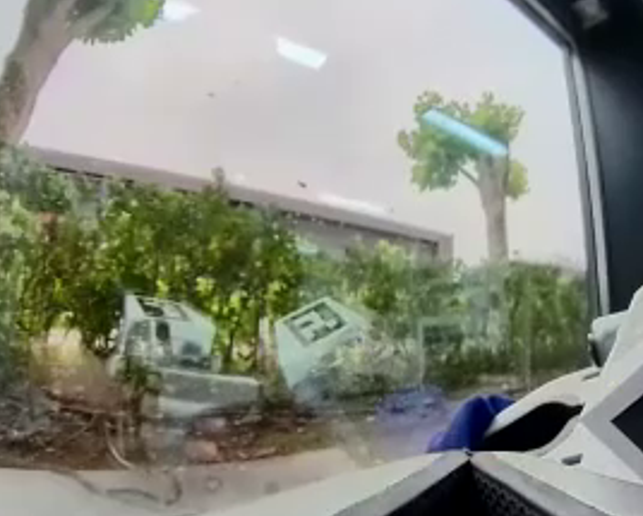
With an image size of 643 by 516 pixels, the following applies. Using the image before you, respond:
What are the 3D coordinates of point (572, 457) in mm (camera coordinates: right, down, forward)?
(92, 81, 106)

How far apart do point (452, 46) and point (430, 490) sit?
1.401 feet

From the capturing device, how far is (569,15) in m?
0.384

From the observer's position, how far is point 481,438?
178mm

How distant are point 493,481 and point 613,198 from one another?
1.415 feet

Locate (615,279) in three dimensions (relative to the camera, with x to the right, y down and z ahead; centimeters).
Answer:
(34.1, 2.4, 33.2)

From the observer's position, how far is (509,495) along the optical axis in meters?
0.069

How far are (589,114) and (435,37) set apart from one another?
0.240 meters

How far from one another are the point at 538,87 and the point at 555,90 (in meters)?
0.038

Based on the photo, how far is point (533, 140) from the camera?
38.7cm

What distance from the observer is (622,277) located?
1.064ft

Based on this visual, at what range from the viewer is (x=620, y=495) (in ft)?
0.171

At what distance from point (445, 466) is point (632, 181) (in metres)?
0.437

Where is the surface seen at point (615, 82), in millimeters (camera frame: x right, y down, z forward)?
(367, -249, 348)

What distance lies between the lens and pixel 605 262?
0.344 m

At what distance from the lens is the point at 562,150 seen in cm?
39.9

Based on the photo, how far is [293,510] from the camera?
7.7cm
